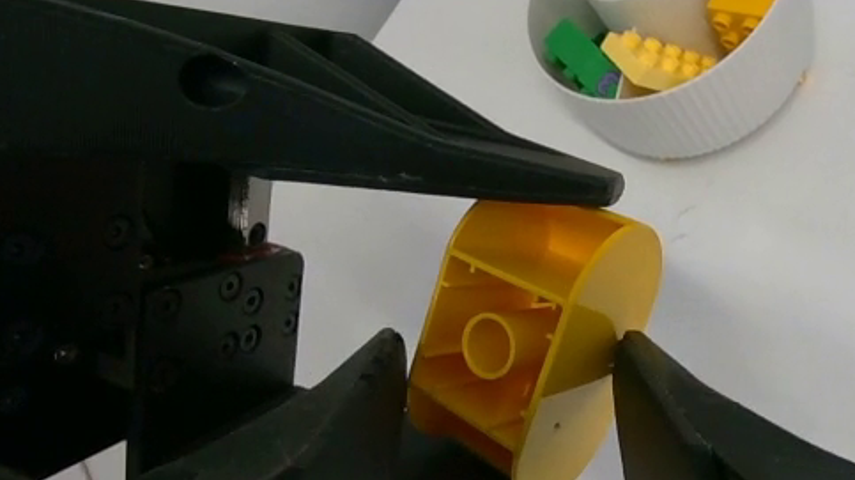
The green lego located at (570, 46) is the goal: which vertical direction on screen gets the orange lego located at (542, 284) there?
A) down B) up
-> B)
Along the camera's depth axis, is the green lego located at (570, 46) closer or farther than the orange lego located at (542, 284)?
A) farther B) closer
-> A)
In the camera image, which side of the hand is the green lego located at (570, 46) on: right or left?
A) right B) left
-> A)
